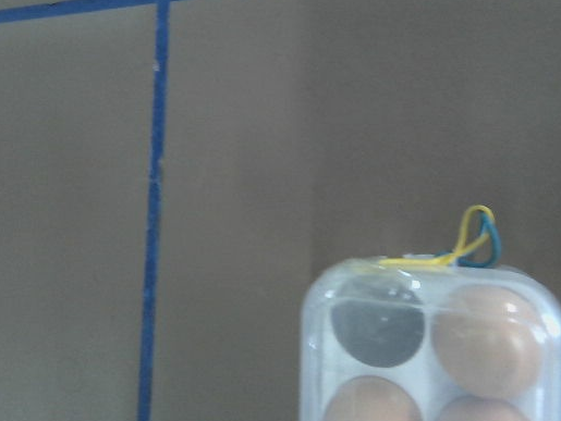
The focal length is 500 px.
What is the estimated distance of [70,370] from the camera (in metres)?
0.353

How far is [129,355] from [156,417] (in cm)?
4.2

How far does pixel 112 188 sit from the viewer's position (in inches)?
13.11

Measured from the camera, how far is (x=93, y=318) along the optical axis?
1.125 feet

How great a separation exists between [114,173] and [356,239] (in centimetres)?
16.8

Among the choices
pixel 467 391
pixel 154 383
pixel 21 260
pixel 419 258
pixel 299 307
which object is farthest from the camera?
pixel 21 260

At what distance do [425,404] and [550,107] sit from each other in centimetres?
14.4

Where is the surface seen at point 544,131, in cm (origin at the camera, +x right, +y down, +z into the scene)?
(12.0, -3.6, 22.4)

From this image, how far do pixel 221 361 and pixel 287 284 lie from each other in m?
0.064

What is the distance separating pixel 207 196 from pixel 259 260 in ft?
0.166

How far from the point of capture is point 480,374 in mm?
212

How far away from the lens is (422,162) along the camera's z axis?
0.812ft

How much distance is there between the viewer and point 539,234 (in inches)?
8.92

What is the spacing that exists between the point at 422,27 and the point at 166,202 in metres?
0.179

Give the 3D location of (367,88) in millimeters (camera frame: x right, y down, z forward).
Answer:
(45, -63, 258)

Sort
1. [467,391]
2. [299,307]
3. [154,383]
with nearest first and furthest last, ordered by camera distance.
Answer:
[467,391] → [299,307] → [154,383]

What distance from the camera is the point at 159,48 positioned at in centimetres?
31.2

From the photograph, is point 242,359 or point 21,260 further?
point 21,260

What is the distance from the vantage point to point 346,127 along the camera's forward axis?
26.3 cm

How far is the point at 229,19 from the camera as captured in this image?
291 mm

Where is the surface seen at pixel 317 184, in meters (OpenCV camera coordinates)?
(0.020, -0.014, 0.271)

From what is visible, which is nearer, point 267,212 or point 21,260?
point 267,212

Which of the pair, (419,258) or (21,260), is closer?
(419,258)
